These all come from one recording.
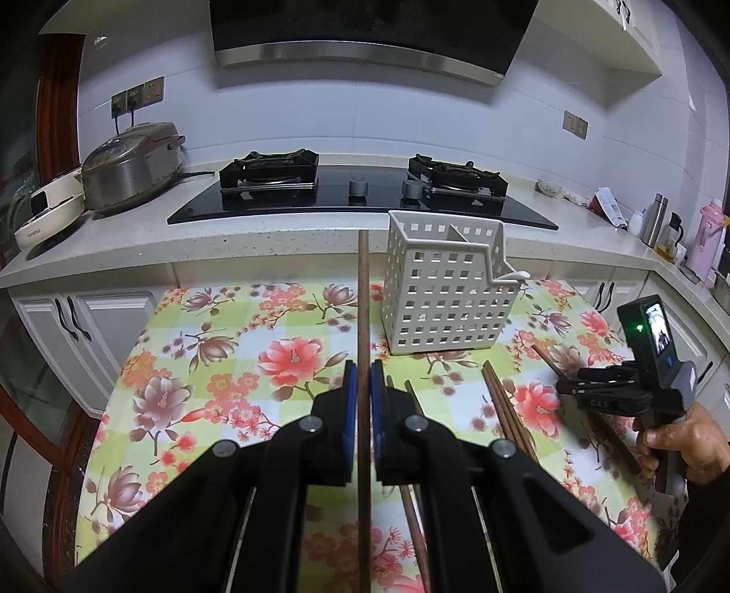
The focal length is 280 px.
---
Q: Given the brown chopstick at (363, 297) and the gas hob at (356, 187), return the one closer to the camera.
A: the brown chopstick
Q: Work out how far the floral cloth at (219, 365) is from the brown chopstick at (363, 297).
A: about 0.228 meters
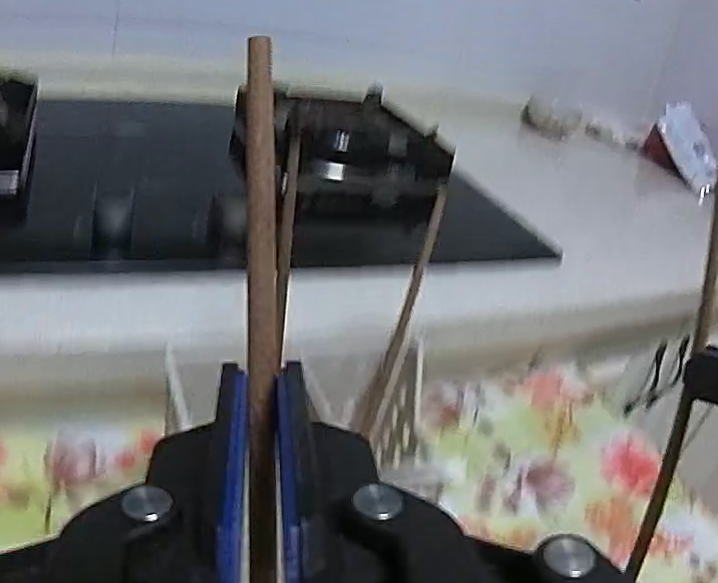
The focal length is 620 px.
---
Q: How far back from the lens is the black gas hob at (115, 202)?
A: about 0.449 meters
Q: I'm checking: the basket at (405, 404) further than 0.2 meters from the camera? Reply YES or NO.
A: YES
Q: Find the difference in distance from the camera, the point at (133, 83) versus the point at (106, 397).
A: about 0.404 meters
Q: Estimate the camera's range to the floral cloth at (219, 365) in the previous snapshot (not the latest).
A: about 0.292 meters
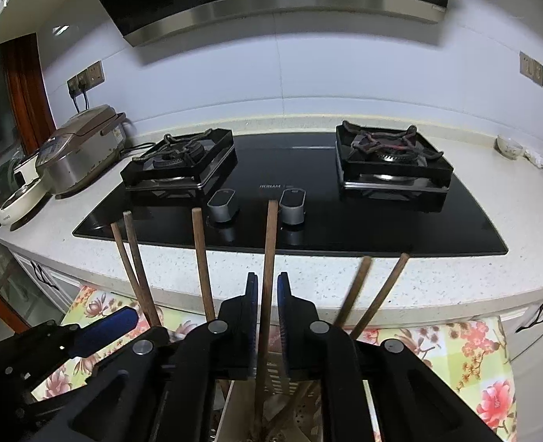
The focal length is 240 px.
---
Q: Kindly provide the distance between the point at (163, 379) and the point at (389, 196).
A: about 0.393 meters
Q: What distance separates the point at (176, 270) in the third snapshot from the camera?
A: about 0.290 meters
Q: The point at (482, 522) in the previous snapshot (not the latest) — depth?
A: about 0.448 meters
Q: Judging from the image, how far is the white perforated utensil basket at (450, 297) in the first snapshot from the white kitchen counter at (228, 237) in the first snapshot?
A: about 0.304 meters
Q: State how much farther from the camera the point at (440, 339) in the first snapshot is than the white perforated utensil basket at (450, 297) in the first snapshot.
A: about 0.042 meters
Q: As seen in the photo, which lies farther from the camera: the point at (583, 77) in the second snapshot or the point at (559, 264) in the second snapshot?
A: the point at (583, 77) in the second snapshot
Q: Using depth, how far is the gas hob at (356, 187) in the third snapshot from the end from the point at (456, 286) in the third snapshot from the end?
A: about 0.280 meters
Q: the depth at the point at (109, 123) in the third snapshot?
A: about 0.613 meters
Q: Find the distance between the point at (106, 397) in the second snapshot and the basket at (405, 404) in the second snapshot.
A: about 0.214 meters
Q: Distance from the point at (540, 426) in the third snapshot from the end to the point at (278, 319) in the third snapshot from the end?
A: about 0.352 meters
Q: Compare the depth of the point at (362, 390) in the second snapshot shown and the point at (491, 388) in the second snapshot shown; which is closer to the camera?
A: the point at (362, 390) in the second snapshot shown
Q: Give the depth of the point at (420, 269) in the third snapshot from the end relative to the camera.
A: about 0.256 meters
